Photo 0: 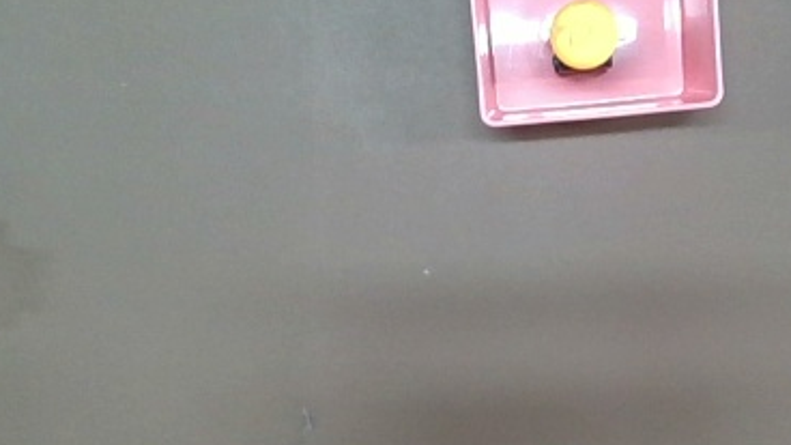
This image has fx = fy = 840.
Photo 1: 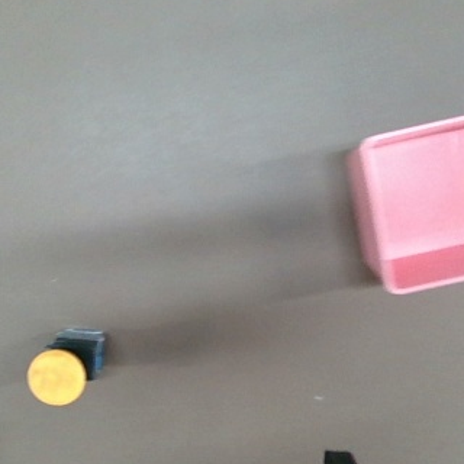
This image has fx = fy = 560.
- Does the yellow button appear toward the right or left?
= left
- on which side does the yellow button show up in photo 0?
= right
